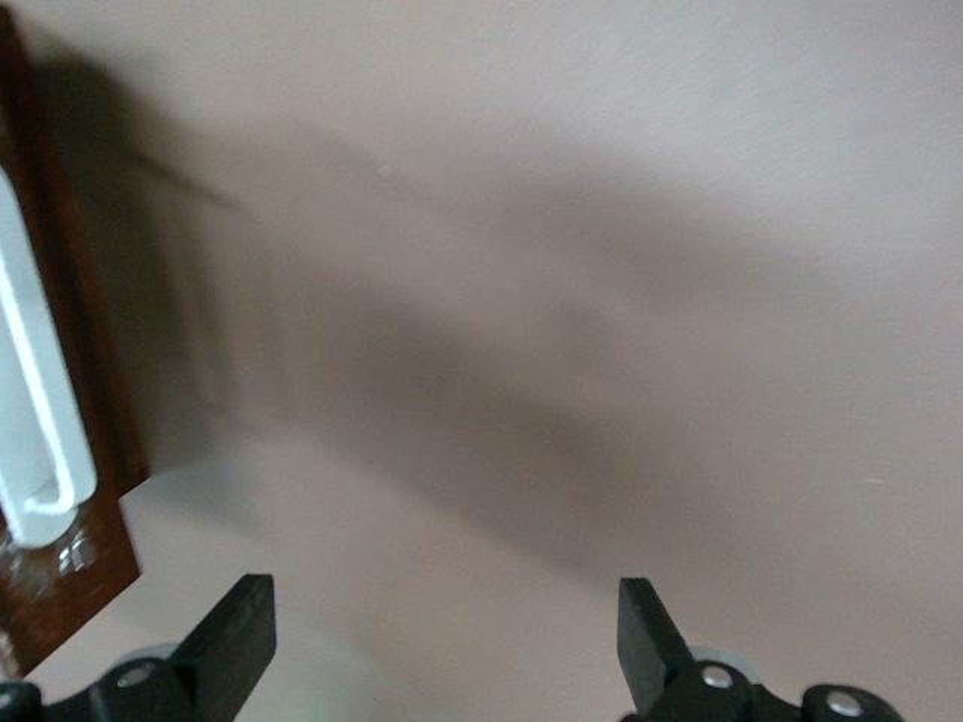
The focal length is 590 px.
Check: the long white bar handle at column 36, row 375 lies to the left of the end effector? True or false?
True

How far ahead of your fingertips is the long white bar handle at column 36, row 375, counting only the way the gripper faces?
0.116 meters

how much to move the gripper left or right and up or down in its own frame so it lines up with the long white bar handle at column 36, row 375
Left by 0.197 meters; up by 0.031 meters

